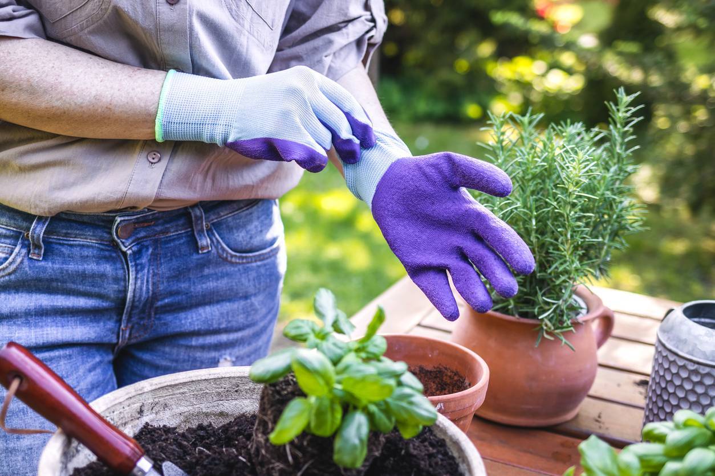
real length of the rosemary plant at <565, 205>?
25.8 centimetres
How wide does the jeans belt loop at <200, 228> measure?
1.5 centimetres
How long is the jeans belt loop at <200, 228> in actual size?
5.3 centimetres
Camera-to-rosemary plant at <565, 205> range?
97.9 centimetres
